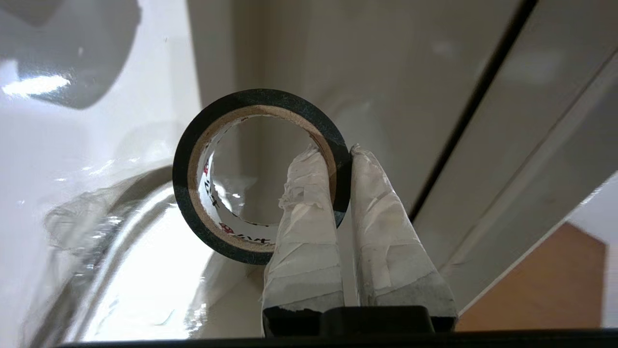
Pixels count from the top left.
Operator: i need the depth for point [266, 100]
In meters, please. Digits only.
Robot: 0.121
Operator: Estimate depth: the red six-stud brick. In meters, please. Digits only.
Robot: No red six-stud brick in view.
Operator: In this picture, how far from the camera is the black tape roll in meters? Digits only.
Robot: 0.121
